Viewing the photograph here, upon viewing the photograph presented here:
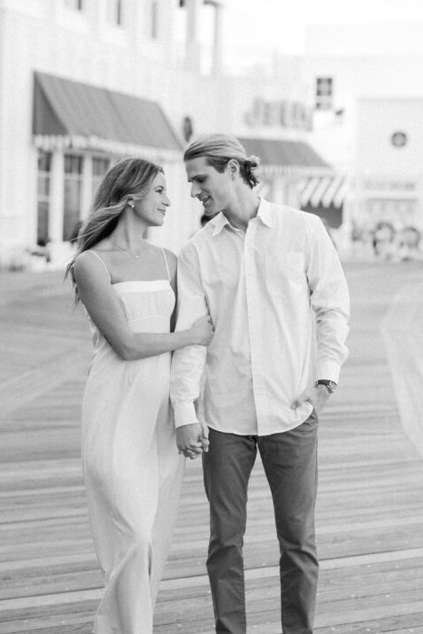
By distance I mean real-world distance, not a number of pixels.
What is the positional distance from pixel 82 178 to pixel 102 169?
132cm

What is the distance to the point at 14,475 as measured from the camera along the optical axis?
20.6 feet

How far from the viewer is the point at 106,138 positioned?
78.8ft

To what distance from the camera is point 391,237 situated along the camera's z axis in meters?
37.3

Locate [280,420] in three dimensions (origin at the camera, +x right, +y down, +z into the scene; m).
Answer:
(0.21, 0.31, 3.48)

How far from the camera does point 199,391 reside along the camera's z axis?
3530 mm

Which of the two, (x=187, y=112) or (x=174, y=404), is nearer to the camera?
(x=174, y=404)

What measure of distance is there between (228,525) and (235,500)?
0.26 ft

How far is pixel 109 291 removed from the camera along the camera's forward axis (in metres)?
3.47

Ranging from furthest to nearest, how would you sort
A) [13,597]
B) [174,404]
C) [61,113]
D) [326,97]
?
[326,97], [61,113], [13,597], [174,404]

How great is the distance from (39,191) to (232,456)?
2050 centimetres

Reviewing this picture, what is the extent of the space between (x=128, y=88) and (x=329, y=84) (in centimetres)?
2379

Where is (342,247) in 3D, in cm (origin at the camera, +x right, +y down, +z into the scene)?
(488, -261, 4259)

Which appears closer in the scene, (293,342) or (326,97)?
(293,342)

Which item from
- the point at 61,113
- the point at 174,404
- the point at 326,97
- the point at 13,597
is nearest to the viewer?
the point at 174,404

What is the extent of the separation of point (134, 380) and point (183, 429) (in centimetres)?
22

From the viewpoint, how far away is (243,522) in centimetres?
361

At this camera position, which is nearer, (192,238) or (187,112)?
(192,238)

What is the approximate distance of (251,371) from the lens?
349 centimetres

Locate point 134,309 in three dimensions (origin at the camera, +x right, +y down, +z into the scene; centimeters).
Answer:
(-24, -2, 350)

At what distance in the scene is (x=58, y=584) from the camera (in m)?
4.50

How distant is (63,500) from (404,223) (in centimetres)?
4085

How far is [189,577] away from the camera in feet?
15.1
